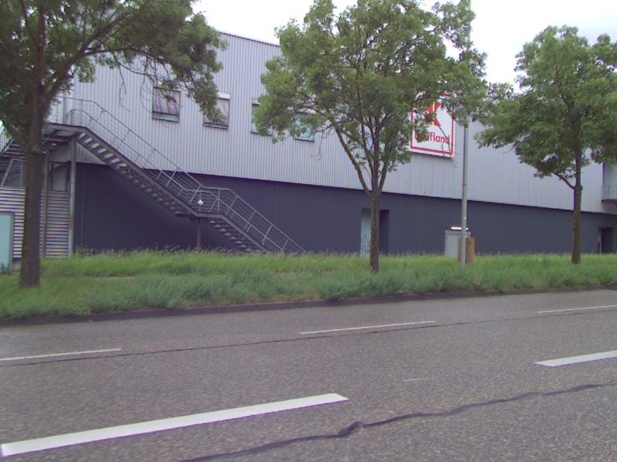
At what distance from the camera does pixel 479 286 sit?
1635 centimetres

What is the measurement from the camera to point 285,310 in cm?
1139

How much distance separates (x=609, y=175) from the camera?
48.2m

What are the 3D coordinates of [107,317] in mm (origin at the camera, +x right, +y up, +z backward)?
(-3923, -1610, -10429)

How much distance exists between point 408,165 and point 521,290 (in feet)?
61.0

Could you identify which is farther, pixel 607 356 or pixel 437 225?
pixel 437 225

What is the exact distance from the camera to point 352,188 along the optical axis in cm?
3227

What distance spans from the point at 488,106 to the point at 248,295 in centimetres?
794

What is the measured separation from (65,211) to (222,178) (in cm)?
772

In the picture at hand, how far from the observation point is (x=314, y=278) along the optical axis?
13.8 m

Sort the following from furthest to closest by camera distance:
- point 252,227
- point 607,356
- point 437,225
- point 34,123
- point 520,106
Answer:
1. point 437,225
2. point 252,227
3. point 520,106
4. point 34,123
5. point 607,356

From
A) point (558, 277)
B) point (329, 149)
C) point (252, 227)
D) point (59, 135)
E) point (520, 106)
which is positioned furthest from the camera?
point (329, 149)

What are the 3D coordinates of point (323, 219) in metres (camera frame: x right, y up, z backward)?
(0.77, 0.63, -31.23)

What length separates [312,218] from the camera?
30792 mm

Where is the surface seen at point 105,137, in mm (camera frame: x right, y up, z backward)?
(-9079, 4048, -23861)

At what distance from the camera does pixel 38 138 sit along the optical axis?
38.1 ft

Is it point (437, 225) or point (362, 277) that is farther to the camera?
point (437, 225)

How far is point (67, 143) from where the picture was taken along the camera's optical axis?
23.0m

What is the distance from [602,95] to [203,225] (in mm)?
17215

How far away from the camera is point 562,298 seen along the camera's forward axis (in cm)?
1441

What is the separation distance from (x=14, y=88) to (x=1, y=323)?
16.2 feet

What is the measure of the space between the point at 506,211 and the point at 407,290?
1106 inches

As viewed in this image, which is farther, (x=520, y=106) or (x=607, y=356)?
(x=520, y=106)
